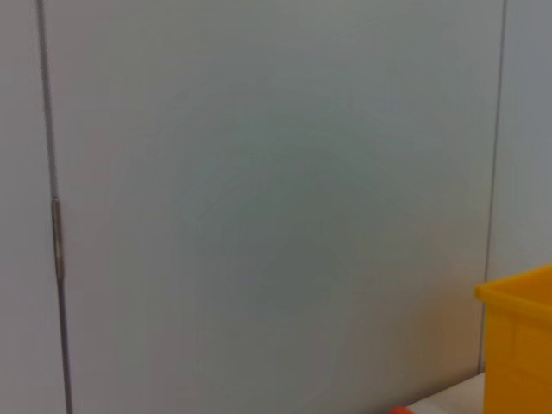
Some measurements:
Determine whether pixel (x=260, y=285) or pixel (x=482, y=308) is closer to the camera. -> Pixel (x=260, y=285)
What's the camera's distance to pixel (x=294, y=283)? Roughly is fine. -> 40 centimeters
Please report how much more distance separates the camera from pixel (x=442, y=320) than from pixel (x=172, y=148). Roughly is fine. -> 17 centimeters
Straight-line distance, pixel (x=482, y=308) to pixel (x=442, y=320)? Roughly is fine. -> 6 centimeters
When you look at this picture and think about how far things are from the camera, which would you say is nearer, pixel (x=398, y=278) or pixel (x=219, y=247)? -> Pixel (x=219, y=247)
